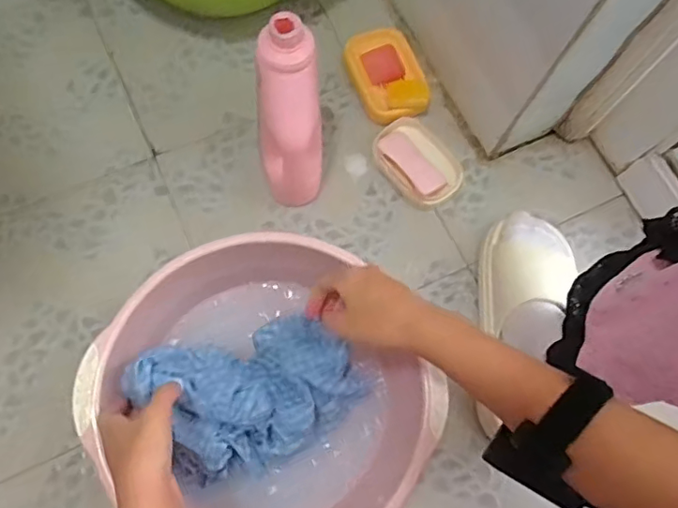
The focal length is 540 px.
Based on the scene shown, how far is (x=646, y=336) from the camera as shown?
0.42 metres

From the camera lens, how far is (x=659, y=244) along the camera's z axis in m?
0.44

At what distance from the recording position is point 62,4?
77.1 cm

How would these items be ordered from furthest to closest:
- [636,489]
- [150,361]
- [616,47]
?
[616,47]
[150,361]
[636,489]

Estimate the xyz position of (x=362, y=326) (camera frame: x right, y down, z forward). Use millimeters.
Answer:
(18, 57, 426)

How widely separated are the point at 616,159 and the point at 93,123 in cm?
67.9

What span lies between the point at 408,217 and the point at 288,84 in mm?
246

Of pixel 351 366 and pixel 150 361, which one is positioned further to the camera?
pixel 351 366

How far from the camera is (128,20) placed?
2.491 ft

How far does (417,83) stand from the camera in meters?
0.73

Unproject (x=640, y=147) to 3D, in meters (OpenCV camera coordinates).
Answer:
(0.359, -0.126, 0.657)

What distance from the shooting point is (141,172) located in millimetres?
691

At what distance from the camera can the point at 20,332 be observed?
61.9cm

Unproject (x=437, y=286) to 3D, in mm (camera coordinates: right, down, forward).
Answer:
(120, 40, 667)

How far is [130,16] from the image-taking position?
0.76 meters

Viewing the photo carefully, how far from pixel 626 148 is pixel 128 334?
2.007 feet

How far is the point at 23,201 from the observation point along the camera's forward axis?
0.68 m

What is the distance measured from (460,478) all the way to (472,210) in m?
0.32

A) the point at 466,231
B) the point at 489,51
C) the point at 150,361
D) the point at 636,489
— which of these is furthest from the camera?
the point at 466,231

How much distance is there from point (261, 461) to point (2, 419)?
0.30 metres

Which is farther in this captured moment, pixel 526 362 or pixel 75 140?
pixel 75 140

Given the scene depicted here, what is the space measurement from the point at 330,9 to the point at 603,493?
27.12 inches
